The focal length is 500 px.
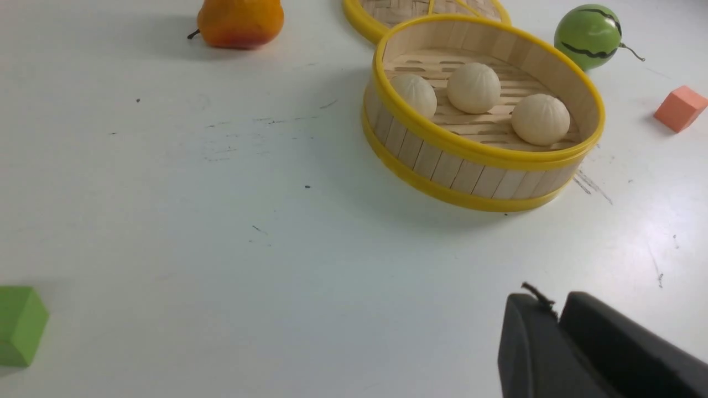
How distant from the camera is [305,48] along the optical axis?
1.836 feet

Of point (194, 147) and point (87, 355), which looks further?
point (194, 147)

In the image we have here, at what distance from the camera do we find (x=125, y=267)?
1.129 feet

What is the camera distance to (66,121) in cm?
42.3

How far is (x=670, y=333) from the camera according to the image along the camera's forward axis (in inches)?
15.38

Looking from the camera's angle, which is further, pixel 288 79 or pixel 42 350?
pixel 288 79

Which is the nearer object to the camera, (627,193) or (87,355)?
(87,355)

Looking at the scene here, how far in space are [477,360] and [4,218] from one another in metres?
0.345

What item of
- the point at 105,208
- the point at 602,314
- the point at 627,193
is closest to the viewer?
the point at 602,314

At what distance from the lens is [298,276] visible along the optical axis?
1.188 ft

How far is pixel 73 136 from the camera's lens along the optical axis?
41.4 centimetres

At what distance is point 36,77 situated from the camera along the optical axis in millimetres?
452

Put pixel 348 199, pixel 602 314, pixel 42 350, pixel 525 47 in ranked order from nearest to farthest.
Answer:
pixel 602 314 < pixel 42 350 < pixel 348 199 < pixel 525 47

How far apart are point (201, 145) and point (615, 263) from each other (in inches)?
14.57

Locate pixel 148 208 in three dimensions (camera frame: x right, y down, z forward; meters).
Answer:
(-0.158, 0.003, 0.379)

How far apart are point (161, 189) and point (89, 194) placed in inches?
1.99

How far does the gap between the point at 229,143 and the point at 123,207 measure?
0.106 meters

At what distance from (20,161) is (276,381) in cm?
26.7

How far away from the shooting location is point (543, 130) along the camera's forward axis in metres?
0.454

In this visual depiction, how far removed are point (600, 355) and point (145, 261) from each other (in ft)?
1.048

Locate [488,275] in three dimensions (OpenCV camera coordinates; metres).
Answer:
(0.104, 0.055, 0.394)

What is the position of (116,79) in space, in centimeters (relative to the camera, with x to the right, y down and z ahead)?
(-22.5, -11.7, 46.9)

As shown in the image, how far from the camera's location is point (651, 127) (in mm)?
583
